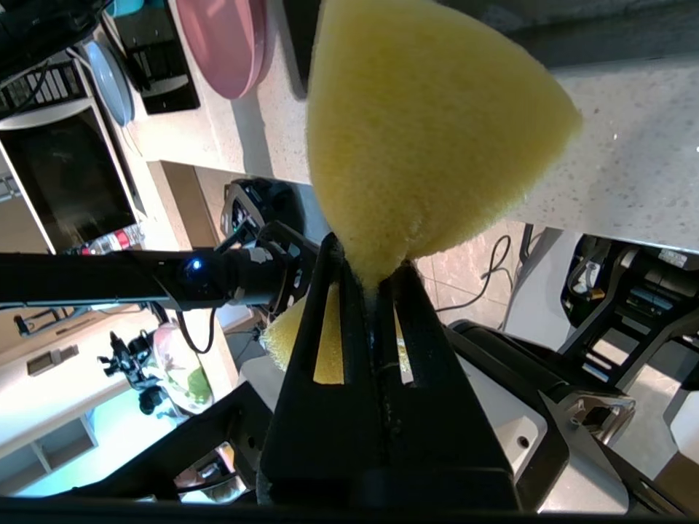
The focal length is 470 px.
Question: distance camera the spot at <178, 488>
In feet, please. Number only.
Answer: 1.2

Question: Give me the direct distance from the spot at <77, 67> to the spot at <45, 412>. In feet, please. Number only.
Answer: 10.2

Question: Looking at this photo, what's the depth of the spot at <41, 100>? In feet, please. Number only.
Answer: 4.1

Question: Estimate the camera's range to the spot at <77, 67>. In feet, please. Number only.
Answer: 4.2

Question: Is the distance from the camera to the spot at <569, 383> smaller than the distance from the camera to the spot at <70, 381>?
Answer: yes

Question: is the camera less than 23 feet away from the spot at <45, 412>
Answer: yes

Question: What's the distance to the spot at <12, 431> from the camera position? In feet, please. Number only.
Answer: 10.7

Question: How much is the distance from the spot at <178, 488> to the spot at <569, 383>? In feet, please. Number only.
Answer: 1.6

